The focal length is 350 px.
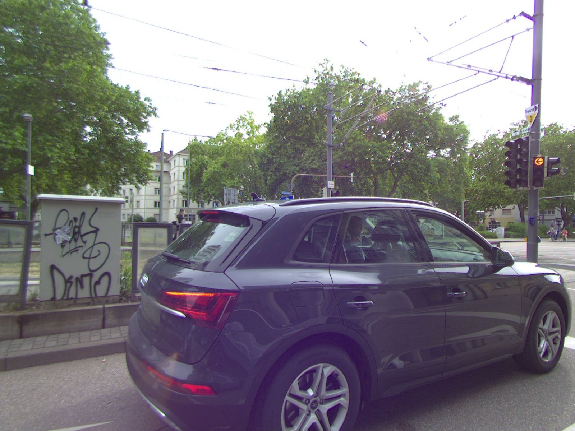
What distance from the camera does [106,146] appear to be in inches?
1195

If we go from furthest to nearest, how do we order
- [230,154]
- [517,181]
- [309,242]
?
1. [230,154]
2. [517,181]
3. [309,242]

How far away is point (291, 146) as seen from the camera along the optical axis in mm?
46526

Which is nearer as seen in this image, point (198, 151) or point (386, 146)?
point (386, 146)

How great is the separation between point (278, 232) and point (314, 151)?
4345cm

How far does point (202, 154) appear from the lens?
71.2m

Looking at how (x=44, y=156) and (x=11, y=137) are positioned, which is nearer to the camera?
(x=11, y=137)

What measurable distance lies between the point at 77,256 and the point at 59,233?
32 centimetres

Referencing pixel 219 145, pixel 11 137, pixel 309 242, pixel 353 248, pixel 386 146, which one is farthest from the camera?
pixel 219 145

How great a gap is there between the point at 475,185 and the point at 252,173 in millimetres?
47213

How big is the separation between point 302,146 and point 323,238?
44.2m

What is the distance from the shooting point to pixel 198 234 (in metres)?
3.07

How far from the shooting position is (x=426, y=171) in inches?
1491

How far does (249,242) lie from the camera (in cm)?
218

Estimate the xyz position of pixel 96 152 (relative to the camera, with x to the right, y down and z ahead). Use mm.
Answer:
(-17512, -5524, 33073)

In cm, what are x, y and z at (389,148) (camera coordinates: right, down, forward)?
(1085, -681, 3748)

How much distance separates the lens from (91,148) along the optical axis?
98.8 ft

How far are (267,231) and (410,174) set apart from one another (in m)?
43.3

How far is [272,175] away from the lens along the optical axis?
4417 centimetres

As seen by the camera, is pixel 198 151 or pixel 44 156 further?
pixel 198 151

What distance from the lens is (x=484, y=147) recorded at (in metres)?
74.5

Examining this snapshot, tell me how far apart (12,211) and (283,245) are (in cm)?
6768

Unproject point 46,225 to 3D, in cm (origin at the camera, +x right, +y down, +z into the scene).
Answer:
(-270, 10, 404)
